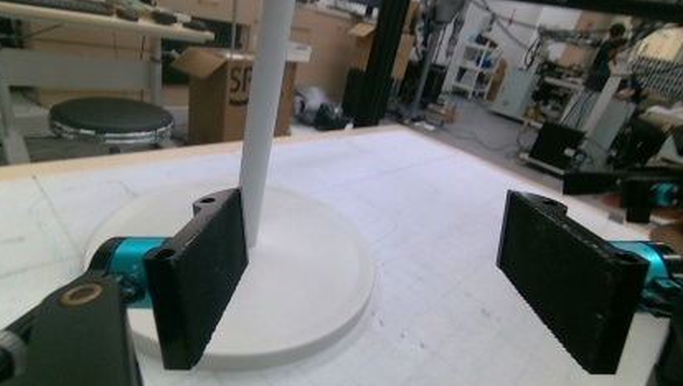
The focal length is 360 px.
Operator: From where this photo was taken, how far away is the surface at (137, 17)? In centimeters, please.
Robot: 131.7 centimeters
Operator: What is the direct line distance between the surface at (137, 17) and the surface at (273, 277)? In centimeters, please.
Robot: 146.6 centimeters
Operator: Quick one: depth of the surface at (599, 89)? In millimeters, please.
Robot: 3052 millimeters
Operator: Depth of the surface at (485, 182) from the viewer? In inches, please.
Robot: 22.2 inches
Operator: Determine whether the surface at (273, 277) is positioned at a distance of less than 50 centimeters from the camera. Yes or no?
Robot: Yes
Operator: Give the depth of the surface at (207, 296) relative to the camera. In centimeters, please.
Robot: 7.7 centimeters
